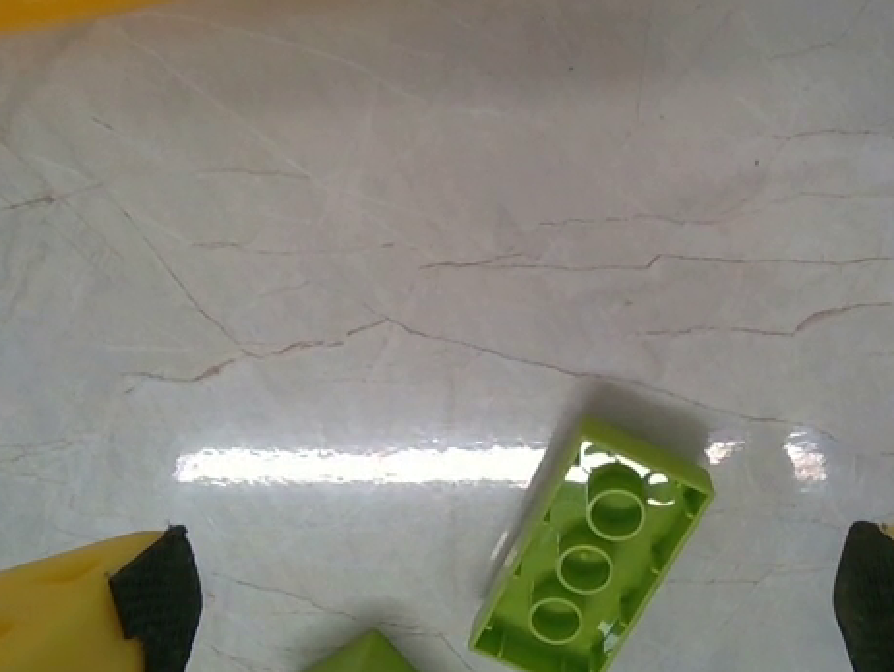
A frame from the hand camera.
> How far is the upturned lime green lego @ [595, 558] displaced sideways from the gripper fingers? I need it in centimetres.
1.9 cm right, approximately.
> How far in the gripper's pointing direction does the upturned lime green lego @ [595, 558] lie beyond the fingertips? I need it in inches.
2.4 in.
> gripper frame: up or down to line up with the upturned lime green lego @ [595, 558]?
Move the gripper down.
